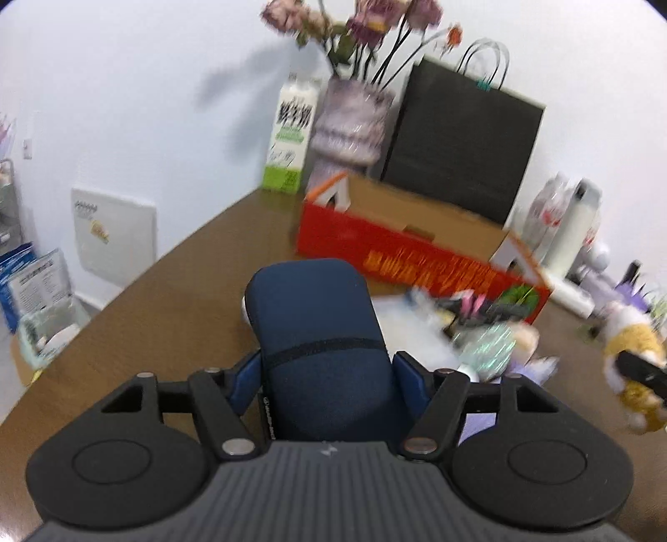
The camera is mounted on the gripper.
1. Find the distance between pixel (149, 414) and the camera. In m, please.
0.069 m or so.
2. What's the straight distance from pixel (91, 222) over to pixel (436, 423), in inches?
Approximately 45.6 in.
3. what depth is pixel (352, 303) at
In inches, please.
Depth: 5.7 in.
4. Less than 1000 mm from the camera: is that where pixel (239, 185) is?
Yes
